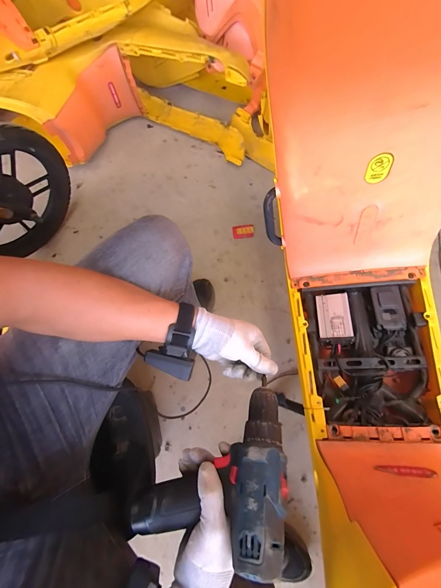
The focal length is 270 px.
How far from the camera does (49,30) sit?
0.839 m

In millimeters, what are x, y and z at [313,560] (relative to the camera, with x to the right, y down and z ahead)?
(228, 656, 667)

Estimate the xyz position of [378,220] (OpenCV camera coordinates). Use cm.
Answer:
(28.4, -13.2, 48.8)

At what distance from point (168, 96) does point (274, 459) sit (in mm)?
1351

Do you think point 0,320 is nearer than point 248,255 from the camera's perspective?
Yes

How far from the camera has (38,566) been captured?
29.9 cm

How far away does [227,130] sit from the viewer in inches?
40.55

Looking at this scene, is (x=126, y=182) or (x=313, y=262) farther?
(x=126, y=182)

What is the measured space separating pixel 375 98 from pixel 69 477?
1.959 feet

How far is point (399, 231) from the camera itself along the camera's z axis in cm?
51.1

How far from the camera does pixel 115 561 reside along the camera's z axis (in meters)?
0.342

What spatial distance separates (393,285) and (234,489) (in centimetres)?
52.0

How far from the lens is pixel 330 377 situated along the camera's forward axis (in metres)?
0.577

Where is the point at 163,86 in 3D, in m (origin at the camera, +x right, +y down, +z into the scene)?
(-0.233, -0.852, 1.116)

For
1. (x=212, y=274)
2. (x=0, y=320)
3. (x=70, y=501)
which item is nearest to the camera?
(x=0, y=320)

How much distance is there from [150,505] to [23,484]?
0.478 feet

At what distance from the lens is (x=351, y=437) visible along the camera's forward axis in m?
0.502

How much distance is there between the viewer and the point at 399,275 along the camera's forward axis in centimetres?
57.9

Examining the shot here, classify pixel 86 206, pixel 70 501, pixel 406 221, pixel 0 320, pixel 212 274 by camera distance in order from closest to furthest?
pixel 0 320, pixel 70 501, pixel 406 221, pixel 212 274, pixel 86 206

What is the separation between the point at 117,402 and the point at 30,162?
3.198 feet

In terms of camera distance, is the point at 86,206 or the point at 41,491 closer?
the point at 41,491

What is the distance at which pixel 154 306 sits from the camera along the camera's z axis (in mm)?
349

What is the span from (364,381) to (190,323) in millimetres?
409
